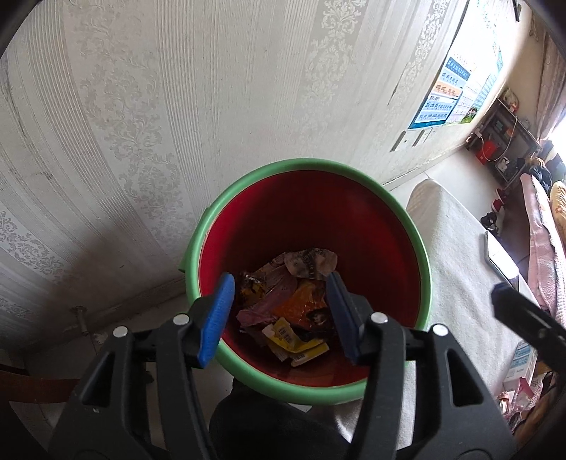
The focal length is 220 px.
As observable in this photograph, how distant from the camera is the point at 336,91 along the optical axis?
29.0cm

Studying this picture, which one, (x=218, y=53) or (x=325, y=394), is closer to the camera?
(x=325, y=394)

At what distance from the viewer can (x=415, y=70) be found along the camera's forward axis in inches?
12.52

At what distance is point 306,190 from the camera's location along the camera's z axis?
26.6 cm

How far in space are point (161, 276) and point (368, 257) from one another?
17.42 inches

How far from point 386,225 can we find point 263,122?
210 mm

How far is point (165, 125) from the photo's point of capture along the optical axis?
0.653 ft

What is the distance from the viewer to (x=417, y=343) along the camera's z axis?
0.212ft

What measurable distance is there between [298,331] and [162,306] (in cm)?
46.0

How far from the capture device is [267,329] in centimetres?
29.0

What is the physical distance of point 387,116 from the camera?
421 mm

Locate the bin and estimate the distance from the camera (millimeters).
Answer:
[248, 180], 223 millimeters

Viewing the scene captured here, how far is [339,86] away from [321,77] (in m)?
0.045

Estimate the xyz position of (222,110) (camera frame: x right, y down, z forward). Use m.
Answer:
(-0.070, -0.133, 0.226)

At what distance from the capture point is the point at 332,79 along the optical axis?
10.37 inches

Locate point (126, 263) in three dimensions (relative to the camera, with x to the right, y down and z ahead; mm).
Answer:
(-299, 78, 337)

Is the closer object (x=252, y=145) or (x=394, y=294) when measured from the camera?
(x=394, y=294)

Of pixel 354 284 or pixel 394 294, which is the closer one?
pixel 394 294
